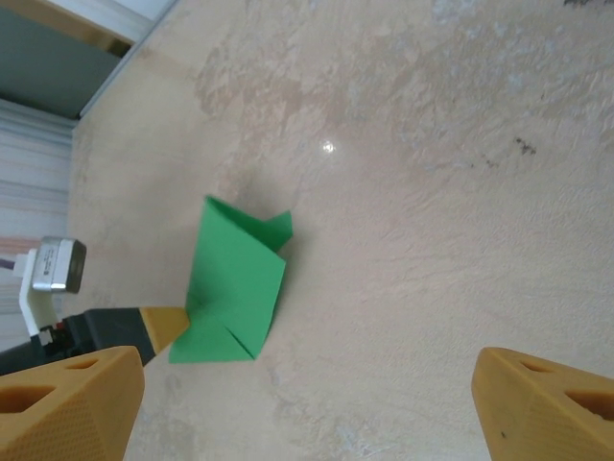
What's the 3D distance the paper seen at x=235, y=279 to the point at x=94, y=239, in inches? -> My estimate is 16 in.
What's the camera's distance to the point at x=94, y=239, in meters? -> The camera is 0.59 m from the point at x=94, y=239.
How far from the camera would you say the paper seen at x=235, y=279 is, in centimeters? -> It's about 30 cm away.
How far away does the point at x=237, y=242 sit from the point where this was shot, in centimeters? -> Depth: 29 cm.
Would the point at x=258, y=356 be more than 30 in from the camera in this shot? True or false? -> false
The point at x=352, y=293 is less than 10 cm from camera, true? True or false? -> false
